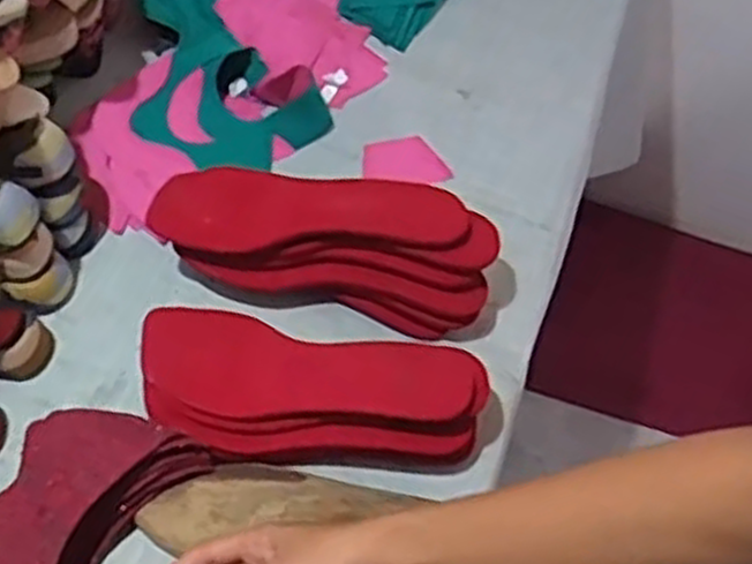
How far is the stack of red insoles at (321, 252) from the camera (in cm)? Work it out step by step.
Edge pixels: (151, 202), (488, 284)
Physical span ≈ 27.8 cm
Span in pixels = √((488 - 151)² + (284 - 202)²) = 347 px
Focal length ≈ 910 px
Depth = focal length · physical span / span in pixels = 910 · 27.8 / 347 = 72.9 cm
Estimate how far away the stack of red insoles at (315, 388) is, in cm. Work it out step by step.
Edge pixels: (141, 370), (479, 425)
Physical span ≈ 25.0 cm
Span in pixels = √((479 - 141)² + (425 - 370)²) = 342 px
Depth = focal length · physical span / span in pixels = 910 · 25.0 / 342 = 66.5 cm
